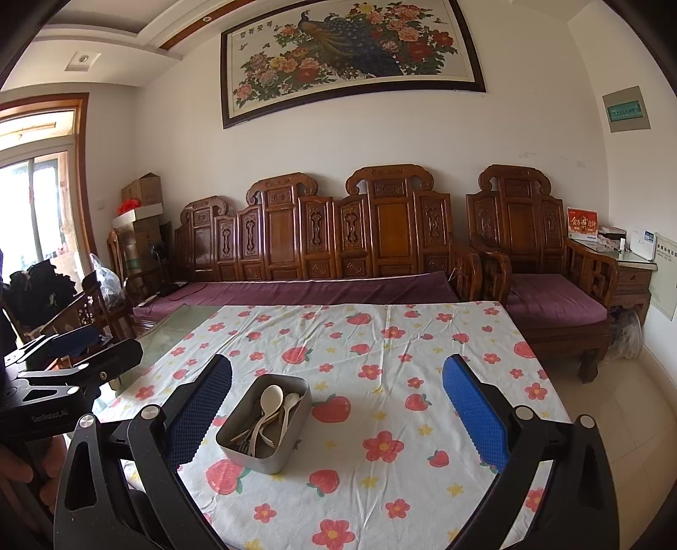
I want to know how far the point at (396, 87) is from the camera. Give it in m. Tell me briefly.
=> Estimated at 1.21 m.
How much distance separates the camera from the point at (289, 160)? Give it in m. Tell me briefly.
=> About 1.55 m from the camera.
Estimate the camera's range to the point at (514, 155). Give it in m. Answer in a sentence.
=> That's 1.18 m.
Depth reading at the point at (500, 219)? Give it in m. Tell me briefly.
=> About 1.27 m from the camera.
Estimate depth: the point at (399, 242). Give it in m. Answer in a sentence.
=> The point at (399, 242) sits about 1.46 m away.
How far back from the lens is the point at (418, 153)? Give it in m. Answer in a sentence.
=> I'd estimate 1.35 m.
